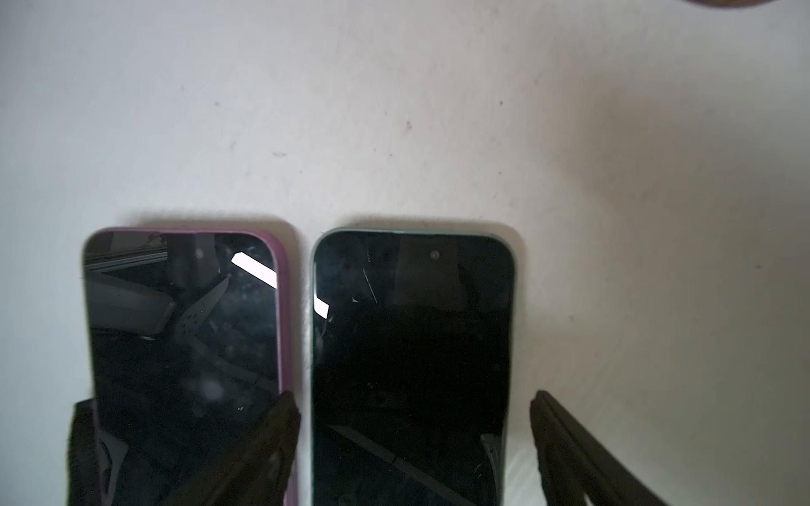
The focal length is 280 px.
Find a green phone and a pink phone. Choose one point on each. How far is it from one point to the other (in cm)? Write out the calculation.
Green phone: at (412, 350), depth ≈ 10.4 cm
Pink phone: at (184, 350), depth ≈ 10.4 cm
Offset in the image plane ≈ 8.4 cm
Depth offset = 10.4 - 10.4 = 0.0 cm
Straight-line distance = √(offset in the image plane² + depth offset²) = √(8.4² + 0.0²) = 8.4 cm
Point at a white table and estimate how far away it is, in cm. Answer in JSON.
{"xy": [395, 109], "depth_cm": 10.4}
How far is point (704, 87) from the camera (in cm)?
10.5
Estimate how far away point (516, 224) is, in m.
0.107
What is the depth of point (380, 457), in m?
0.107
